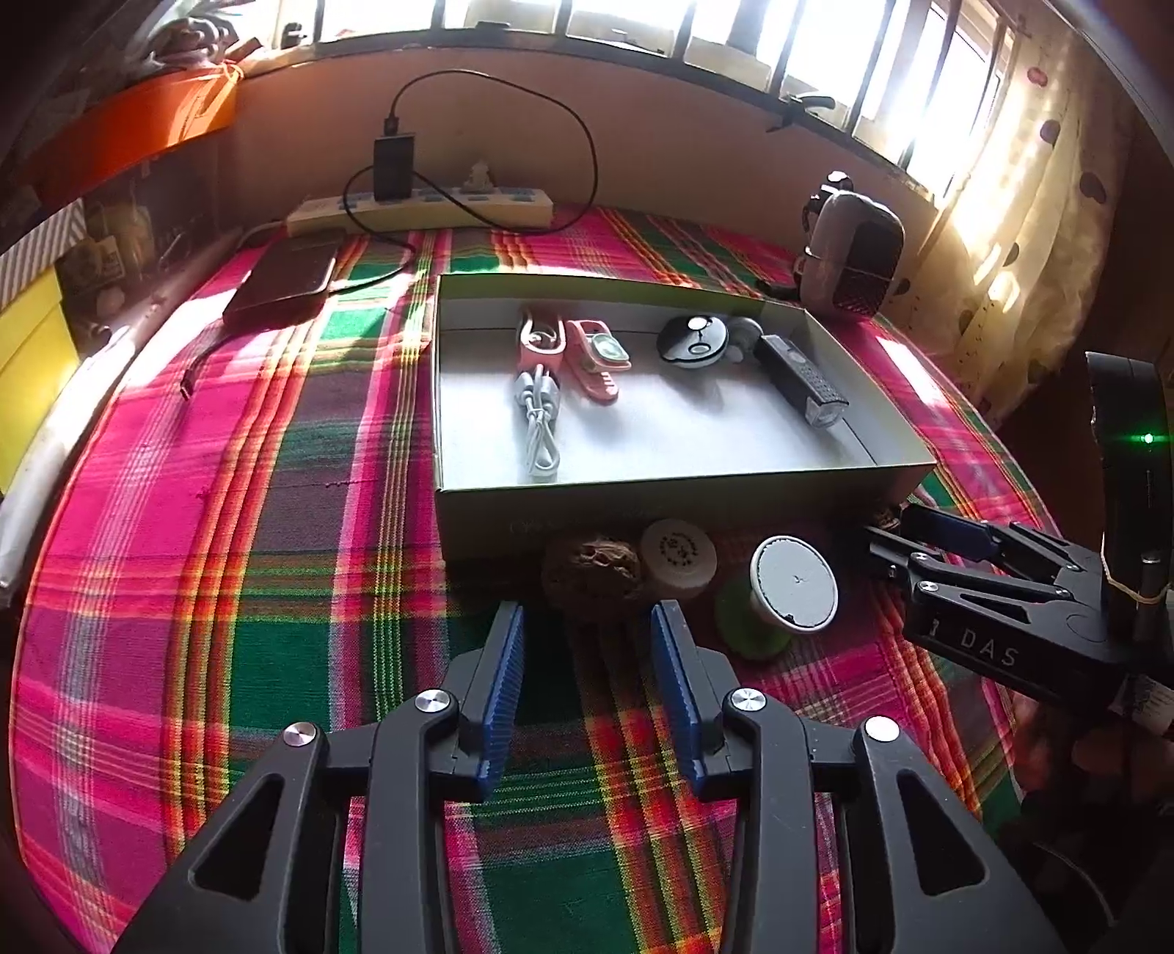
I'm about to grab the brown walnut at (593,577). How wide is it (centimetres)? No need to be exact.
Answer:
about 3 cm
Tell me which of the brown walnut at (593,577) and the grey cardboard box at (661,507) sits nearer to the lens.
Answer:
the brown walnut
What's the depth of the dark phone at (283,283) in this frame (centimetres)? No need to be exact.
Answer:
about 22 cm
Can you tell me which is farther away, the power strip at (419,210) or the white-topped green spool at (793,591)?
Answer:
the power strip
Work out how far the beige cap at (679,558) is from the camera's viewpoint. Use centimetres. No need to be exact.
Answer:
about 14 cm
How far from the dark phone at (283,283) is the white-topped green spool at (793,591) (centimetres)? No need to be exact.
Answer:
about 33 cm
